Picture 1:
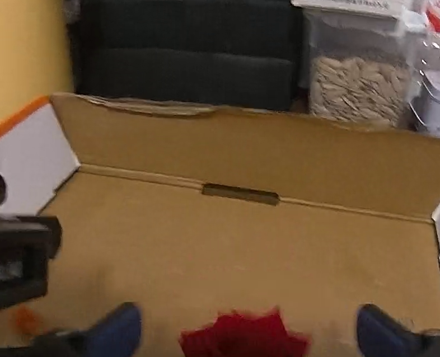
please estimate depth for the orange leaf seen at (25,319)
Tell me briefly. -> Somewhere near 8.4 inches.
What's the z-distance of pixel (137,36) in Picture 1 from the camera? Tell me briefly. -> Approximately 17.6 inches.
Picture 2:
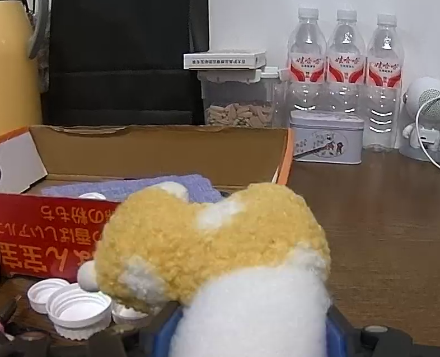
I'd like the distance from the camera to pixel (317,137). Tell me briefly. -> Looks like 22.2 inches.
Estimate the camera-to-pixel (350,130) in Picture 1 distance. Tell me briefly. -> Pixel (350,130) in Picture 1 sits about 10.3 inches away.
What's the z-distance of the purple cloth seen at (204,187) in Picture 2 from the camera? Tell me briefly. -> Close to 13.3 inches.
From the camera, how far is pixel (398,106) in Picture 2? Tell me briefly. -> It's about 24.4 inches away.
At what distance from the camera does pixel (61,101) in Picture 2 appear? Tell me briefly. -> I'd estimate 25.7 inches.
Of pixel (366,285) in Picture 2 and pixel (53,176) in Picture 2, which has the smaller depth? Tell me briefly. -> Closer: pixel (366,285) in Picture 2
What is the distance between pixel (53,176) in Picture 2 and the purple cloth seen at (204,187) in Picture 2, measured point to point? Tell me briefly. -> Around 10.2 inches.
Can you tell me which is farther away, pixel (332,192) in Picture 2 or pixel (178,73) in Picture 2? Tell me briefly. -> Pixel (178,73) in Picture 2 is the more distant one.
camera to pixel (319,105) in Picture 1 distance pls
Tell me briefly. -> The camera is 16.5 inches from pixel (319,105) in Picture 1.
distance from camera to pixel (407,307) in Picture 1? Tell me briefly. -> It's 8.4 inches away.
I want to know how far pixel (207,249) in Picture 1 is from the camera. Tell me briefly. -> I'd estimate 10.4 inches.
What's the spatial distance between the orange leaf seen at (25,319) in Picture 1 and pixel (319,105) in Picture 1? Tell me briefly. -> Looks like 13.2 inches.
